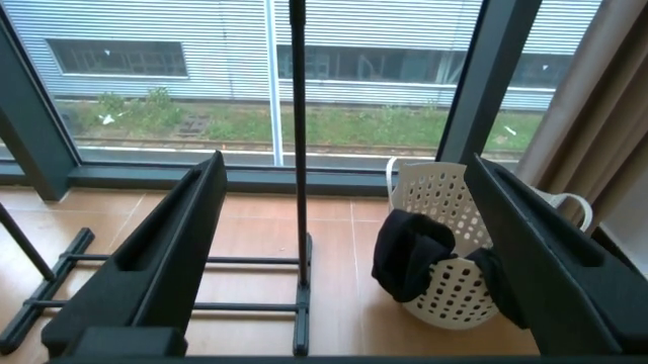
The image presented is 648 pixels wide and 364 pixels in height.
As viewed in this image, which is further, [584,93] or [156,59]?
[156,59]

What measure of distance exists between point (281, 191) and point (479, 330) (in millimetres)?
699

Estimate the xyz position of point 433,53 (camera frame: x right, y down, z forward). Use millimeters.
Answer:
(341, -395, 1001)

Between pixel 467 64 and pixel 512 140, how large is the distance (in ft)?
1.052

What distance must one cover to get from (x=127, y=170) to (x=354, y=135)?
857 mm

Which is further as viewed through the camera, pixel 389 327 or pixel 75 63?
pixel 75 63

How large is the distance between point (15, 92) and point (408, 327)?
53.15 inches

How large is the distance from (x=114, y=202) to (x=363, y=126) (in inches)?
36.60

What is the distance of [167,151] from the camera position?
4.221 ft

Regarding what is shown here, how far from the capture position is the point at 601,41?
0.705 meters

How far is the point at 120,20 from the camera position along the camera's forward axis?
38.51 inches

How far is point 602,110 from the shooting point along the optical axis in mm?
778

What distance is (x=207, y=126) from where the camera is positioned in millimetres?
1220

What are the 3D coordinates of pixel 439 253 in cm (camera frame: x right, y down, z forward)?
(20.3, 12.4, 56.6)

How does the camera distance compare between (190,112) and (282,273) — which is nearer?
(282,273)

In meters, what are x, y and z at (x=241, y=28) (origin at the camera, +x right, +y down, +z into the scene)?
(-0.244, -0.459, 0.979)

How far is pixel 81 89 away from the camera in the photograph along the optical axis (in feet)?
3.732

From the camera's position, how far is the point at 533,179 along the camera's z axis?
2.986 ft

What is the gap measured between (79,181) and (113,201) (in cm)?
16.7

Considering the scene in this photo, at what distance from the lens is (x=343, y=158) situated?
126.9 centimetres

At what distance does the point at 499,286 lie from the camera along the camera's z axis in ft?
1.851
